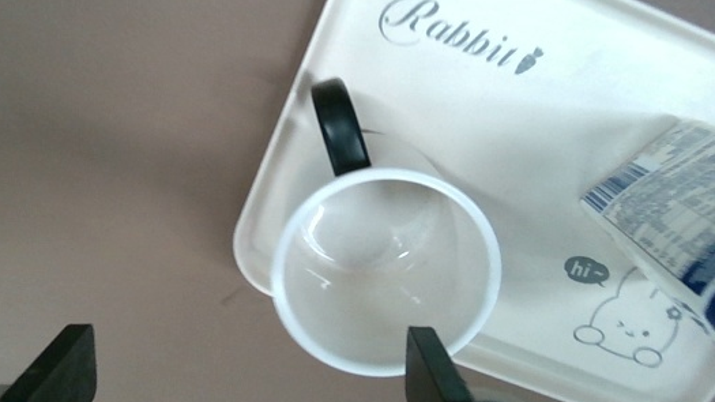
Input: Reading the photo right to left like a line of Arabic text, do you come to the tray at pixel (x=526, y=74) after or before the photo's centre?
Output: before
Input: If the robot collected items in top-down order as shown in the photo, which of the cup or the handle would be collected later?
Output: the cup
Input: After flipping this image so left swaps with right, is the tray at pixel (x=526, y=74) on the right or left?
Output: left
